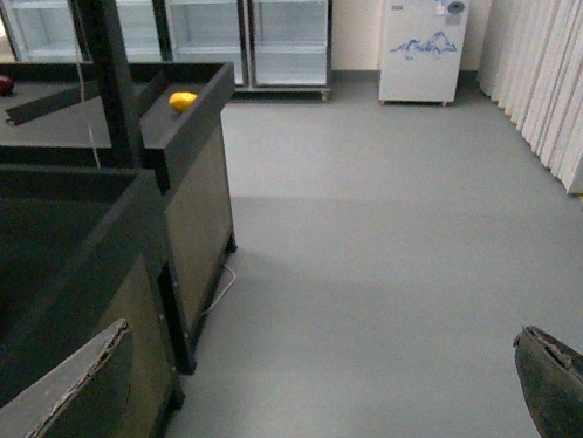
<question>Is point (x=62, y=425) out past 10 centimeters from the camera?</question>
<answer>No</answer>
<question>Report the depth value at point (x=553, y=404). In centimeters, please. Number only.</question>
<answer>8.7</answer>
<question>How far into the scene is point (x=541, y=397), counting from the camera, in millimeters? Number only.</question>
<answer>90</answer>
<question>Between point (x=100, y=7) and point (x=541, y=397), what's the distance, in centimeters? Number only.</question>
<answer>85.3</answer>
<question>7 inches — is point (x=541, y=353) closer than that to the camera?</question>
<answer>Yes</answer>
